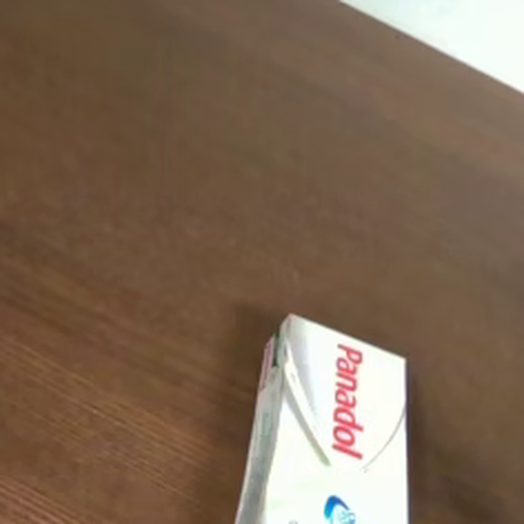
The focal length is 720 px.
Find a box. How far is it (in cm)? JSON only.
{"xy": [320, 511], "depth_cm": 22.3}
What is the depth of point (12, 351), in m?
0.26
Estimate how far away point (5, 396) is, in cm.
24.5
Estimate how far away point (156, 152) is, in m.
0.37
